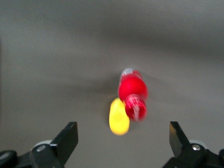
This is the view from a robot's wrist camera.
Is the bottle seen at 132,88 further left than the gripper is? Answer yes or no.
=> no
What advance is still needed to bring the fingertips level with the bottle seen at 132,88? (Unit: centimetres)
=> 8.6 cm
